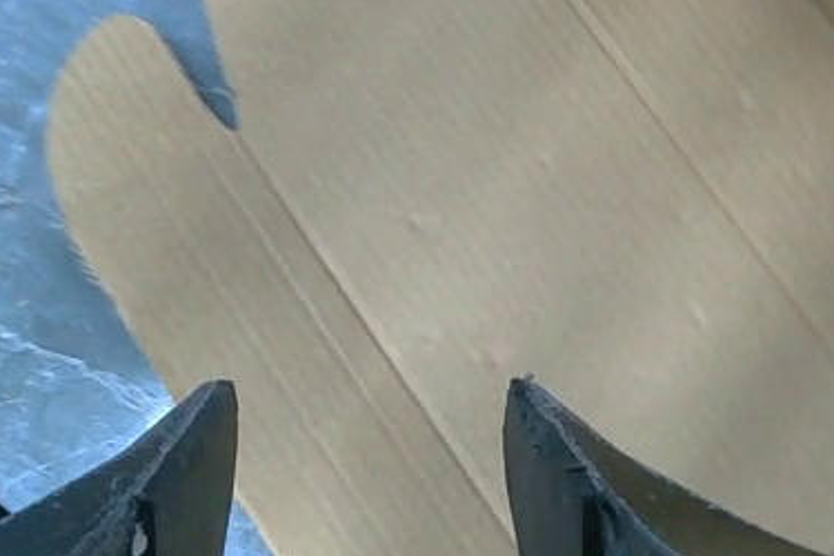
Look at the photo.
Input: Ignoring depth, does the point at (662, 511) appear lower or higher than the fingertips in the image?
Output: lower
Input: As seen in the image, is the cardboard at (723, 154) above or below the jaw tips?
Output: above
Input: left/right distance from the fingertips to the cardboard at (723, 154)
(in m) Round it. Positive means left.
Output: -0.09
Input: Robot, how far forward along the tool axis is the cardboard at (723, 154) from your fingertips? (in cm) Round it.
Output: 8
